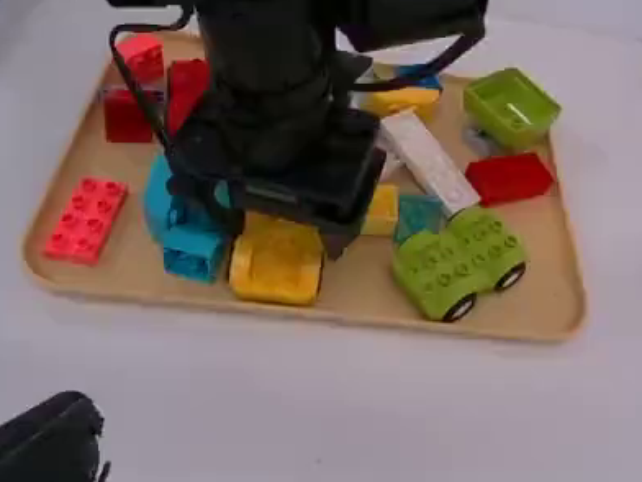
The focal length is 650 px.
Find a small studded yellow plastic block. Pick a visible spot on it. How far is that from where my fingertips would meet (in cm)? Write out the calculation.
Where the fingertips would meet: pixel (406, 425), depth ≈ 9.5 cm
Small studded yellow plastic block: pixel (384, 213), depth ≈ 46.1 cm
Forward = object depth - fingertip depth = 46.1 - 9.5 = 36.6 cm
Right of the fingertips ≈ -1.3 cm
Down from the fingertips ≈ -1.8 cm
Straight-line distance = √(forward² + right² + down²) = √(36.6² + (-1.3)² + (-1.8)²) = 36.7 cm
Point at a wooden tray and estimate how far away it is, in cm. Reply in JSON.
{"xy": [542, 309], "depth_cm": 46.2}
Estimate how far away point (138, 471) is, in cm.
34.2
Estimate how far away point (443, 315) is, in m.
0.424
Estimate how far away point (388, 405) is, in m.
0.394
